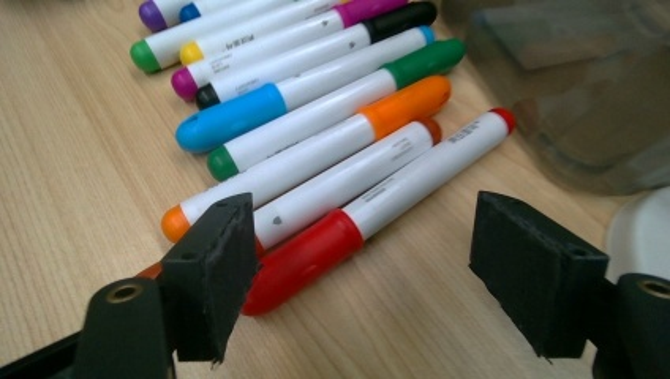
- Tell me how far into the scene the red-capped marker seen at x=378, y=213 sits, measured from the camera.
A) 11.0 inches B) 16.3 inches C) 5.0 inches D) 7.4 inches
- C) 5.0 inches
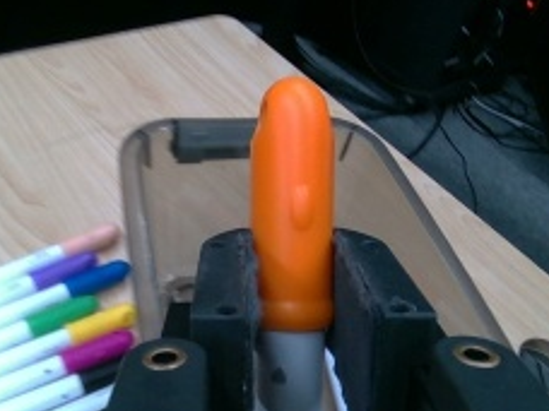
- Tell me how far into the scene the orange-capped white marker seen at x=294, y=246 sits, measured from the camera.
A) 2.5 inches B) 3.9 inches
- B) 3.9 inches
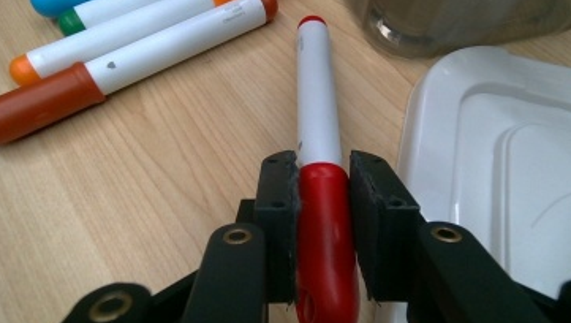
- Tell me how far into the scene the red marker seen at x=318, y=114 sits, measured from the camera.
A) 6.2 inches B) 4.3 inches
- B) 4.3 inches
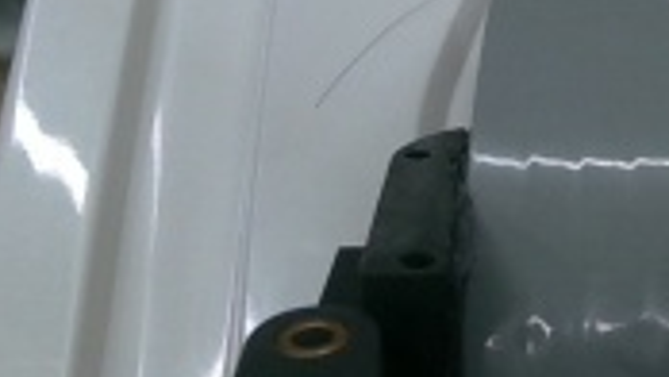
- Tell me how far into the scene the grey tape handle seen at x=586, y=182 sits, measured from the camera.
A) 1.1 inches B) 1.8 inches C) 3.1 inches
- C) 3.1 inches
